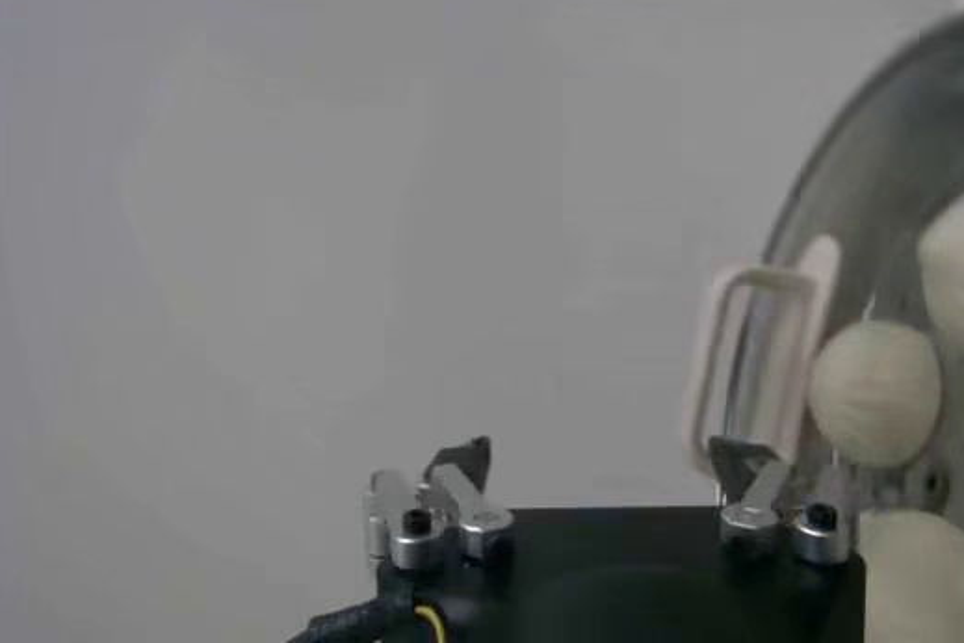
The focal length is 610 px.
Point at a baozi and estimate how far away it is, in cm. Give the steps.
Pixel: (873, 394)
Endpoints: (874, 322), (874, 465)
Size in the image = 465 - 322 = 143 px
Physical size ~ 7.3 cm
Distance from the camera = focal length * physical size / size in the image = 610 * 7.3 / 143 = 31.1 cm
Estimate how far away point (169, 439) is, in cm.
54.0
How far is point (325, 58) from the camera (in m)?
0.524
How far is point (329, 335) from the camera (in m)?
0.539
